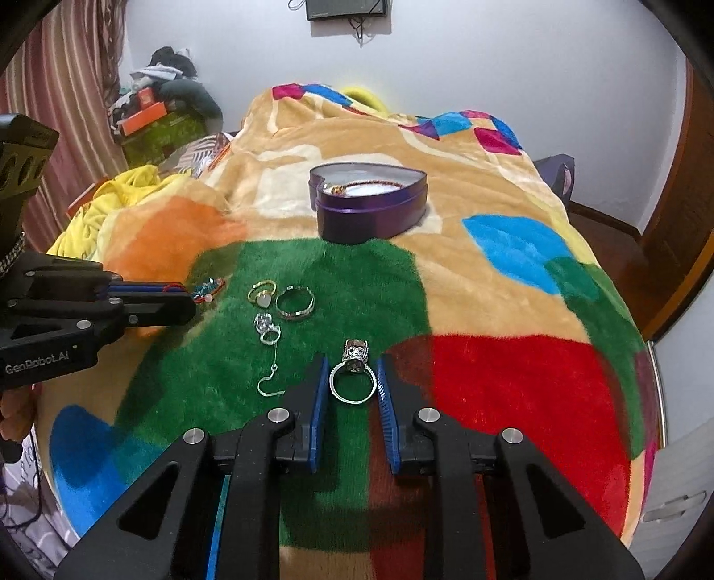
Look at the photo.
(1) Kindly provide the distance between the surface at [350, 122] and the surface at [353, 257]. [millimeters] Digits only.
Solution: 278
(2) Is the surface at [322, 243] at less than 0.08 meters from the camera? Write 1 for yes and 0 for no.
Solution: 0
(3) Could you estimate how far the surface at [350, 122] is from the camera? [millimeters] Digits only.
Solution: 340
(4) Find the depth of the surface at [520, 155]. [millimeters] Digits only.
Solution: 506
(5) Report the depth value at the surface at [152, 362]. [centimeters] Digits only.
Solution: 11.6
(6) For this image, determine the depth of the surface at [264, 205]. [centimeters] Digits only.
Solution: 24.4
